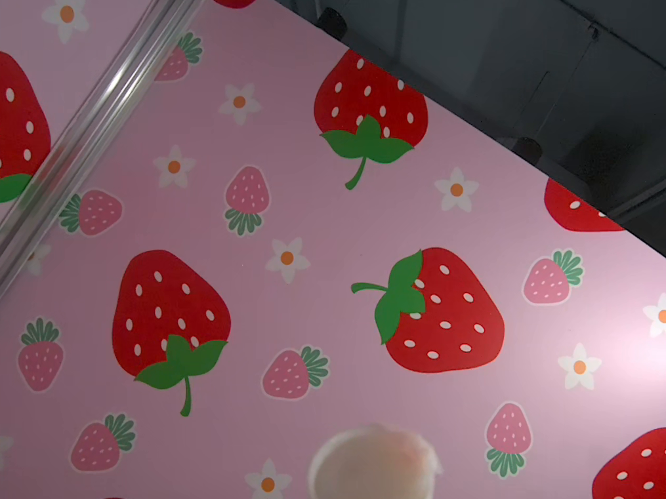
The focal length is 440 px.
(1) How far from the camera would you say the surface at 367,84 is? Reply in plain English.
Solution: Approximately 68.7 cm.
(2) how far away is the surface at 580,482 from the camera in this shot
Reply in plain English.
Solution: Roughly 54.6 cm from the viewpoint.
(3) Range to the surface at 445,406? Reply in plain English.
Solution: About 58.2 cm from the camera.
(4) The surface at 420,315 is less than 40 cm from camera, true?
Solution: no
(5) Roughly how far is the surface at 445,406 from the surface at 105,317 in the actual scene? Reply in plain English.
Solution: Straight line: 49.3 cm.
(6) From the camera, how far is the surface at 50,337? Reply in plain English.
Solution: I'd say 66.0 cm.
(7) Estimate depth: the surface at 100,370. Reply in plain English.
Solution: 64.2 cm or so.
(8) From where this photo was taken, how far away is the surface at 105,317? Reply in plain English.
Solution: The camera is 65.8 cm from the surface at 105,317.
